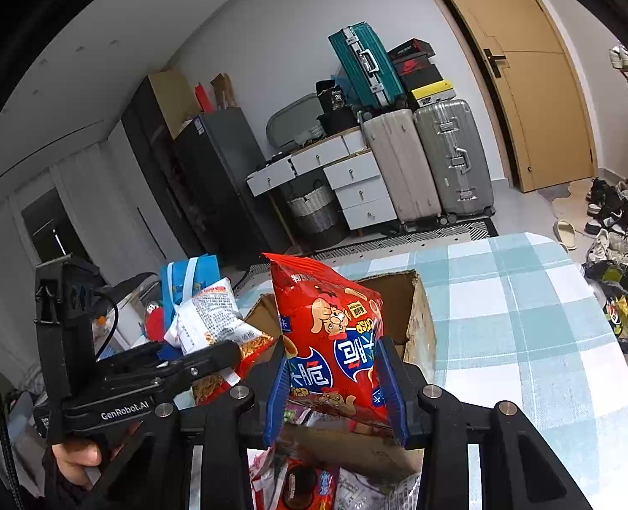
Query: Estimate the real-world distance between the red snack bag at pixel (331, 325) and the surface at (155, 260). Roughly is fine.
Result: 3.8 m.
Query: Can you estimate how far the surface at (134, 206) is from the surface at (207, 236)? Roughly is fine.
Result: 1.5 m.
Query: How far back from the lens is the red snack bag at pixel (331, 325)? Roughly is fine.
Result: 0.1 m.
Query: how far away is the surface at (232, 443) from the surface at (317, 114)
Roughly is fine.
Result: 2.3 m.
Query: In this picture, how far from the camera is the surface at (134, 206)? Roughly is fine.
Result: 2.9 m.
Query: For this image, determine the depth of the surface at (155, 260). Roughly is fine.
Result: 3.1 m.
